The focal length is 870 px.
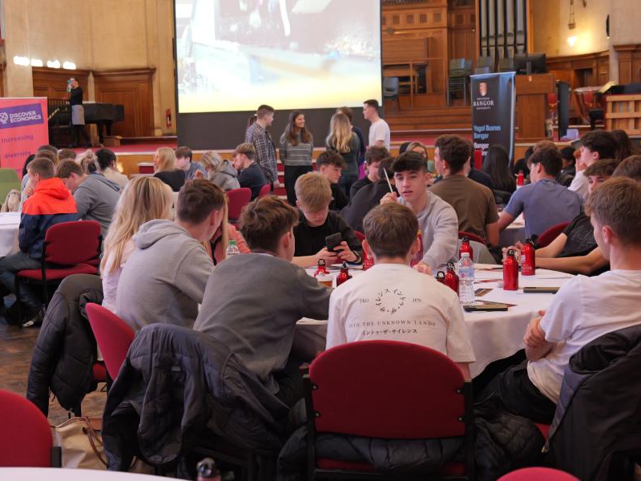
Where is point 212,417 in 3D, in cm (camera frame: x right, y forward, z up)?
(-33, 264, -54)

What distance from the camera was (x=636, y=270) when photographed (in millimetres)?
2696

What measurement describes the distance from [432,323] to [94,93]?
18.3 metres

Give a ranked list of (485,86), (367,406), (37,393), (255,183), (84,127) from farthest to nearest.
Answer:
(84,127) → (485,86) → (255,183) → (37,393) → (367,406)

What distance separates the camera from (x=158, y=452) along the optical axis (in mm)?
2700

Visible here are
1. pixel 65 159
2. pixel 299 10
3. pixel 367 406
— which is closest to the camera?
pixel 367 406

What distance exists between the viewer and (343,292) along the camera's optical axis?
2.79m

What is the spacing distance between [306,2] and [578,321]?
41.7 ft

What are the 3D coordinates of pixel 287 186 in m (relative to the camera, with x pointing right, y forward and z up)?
(-0.39, 10.06, 0.63)

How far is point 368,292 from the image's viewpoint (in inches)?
107

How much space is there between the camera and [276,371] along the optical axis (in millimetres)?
3042

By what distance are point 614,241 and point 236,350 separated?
127 cm

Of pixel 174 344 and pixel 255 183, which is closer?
pixel 174 344

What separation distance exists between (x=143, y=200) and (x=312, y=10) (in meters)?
11.3

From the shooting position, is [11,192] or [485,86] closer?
[11,192]

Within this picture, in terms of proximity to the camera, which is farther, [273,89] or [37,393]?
[273,89]

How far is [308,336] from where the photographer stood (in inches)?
130

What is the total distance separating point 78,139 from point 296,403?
50.1ft

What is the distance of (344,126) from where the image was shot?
9577 millimetres

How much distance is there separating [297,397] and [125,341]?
637 millimetres

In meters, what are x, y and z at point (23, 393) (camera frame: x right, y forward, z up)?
(-1.67, 4.89, -0.86)

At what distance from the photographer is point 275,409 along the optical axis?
8.99ft

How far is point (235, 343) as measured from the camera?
2.89m
